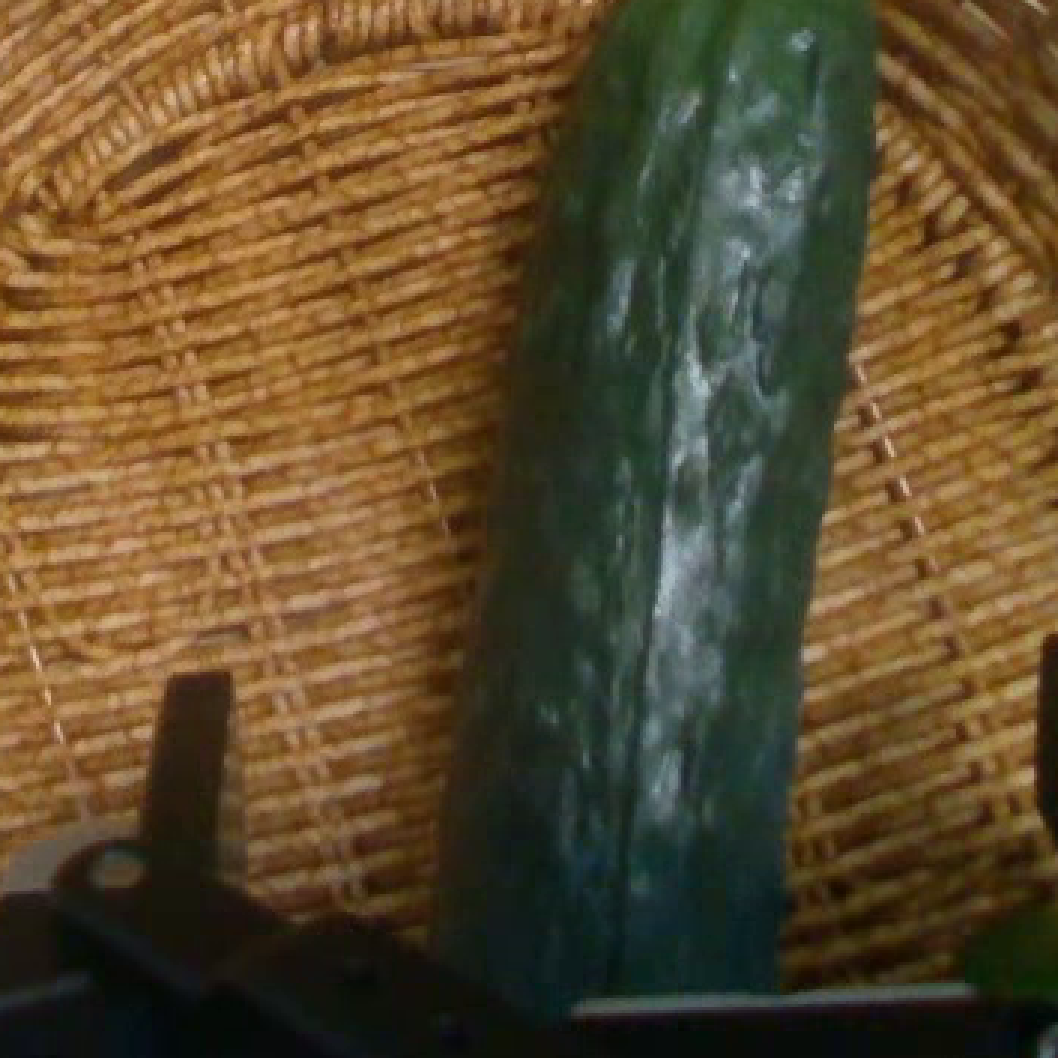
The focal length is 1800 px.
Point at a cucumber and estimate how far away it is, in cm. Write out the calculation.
Position in the image: (676, 363)
Edges: (506, 429), (829, 467)
Span in pixels = √((829 - 506)² + (467 - 429)²) = 325 px
Actual span ≈ 3.9 cm
Depth = focal length · actual span / span in pixels = 1800 · 3.9 / 325 = 21.6 cm
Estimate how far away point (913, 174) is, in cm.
23.6
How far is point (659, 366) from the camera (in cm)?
21.0
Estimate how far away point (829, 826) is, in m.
0.233
